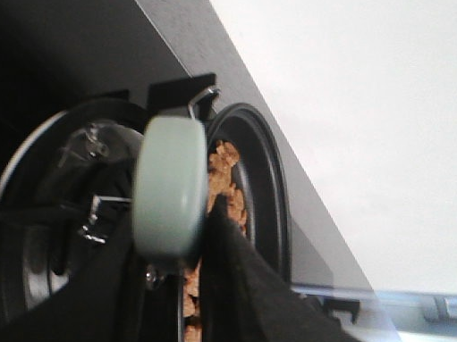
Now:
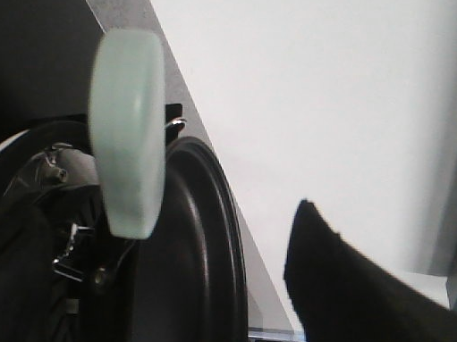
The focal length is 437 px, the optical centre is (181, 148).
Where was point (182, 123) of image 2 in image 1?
[216, 93]
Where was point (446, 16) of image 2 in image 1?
out of view
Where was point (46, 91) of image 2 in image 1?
[86, 71]
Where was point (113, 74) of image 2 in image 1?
moved
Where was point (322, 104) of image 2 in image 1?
[382, 57]
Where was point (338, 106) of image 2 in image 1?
[400, 58]
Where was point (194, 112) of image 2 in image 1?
[246, 76]
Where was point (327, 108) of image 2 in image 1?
[389, 61]
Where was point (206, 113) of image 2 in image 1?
[259, 76]
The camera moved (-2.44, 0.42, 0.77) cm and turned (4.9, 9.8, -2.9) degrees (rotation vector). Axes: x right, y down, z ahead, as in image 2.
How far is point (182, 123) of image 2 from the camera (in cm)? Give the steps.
Same point in image 1: (216, 93)
Lens distortion: small
With the camera's turn undone = (216, 93) rotated by (-4.9, -9.8, 2.9) degrees = (143, 131)
Shift in x = 143 - 182 = -39 px
Pixels from centre = 143 - 181 = -38 px
Depth = (focal length × move right - pixels from centre × move ahead) / shift = (437 × (-2.44) - (-38) × 0.77) / (-39) = (-1066.28 - (-29.26)) / (-39) = -1037.02 / (-39) = 26.6 cm
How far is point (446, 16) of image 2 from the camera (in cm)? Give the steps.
Same point in image 1: out of view, so can't triangulate
Depth ≈ 36.4 cm
